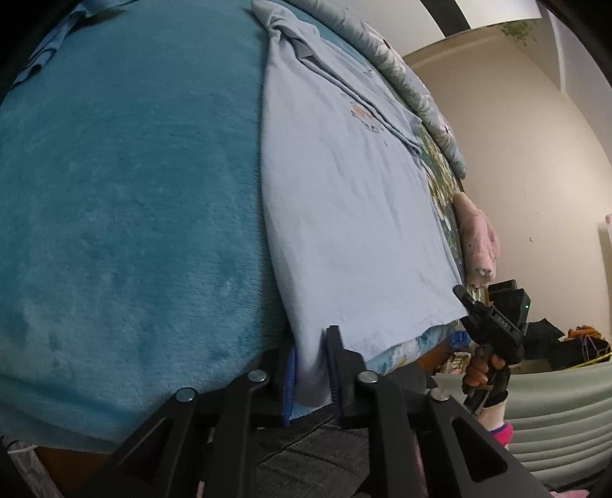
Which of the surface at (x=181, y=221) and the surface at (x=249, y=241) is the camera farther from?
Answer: surface at (x=249, y=241)
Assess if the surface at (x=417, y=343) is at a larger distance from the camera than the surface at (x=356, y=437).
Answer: Yes
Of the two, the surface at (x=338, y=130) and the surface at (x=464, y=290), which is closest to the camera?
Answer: surface at (x=338, y=130)
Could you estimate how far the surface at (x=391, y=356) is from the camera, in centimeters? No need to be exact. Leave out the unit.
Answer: 19
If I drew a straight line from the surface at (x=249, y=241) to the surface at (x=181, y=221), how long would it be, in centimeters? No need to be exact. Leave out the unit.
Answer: 4
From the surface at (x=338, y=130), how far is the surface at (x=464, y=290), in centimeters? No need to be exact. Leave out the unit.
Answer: 29
